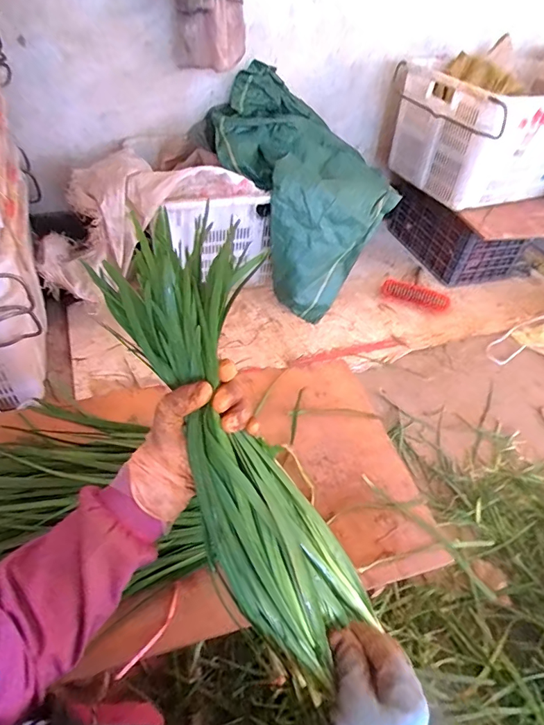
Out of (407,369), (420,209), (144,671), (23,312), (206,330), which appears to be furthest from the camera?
(420,209)

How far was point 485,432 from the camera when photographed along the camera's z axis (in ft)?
3.798

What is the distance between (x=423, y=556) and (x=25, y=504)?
52.3 cm

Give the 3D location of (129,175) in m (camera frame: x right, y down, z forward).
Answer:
(-0.350, -0.461, 1.098)

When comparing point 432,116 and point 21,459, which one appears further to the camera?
point 432,116

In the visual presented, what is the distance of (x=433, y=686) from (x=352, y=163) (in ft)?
4.471

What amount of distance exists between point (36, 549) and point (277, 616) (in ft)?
0.668

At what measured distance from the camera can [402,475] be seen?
684 mm

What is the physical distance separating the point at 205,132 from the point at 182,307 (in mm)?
1193

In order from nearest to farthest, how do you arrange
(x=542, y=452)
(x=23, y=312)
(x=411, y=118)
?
(x=23, y=312) < (x=542, y=452) < (x=411, y=118)

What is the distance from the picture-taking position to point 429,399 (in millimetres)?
1220

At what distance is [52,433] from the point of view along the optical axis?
2.127ft

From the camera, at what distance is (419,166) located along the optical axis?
147.7 cm

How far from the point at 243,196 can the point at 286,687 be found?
3.562 feet

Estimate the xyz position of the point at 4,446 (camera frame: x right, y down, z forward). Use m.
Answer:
(-0.373, 0.117, 0.623)

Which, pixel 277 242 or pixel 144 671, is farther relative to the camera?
pixel 277 242

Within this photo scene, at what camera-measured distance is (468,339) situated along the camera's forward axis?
1385 mm

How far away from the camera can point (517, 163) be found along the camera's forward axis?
4.513ft

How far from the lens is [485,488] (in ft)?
3.407

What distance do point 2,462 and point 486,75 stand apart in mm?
1687

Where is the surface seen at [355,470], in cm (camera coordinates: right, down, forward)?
(12.9, 16.7, 68.8)

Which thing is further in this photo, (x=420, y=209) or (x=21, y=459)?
(x=420, y=209)

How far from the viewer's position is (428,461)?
1085 millimetres
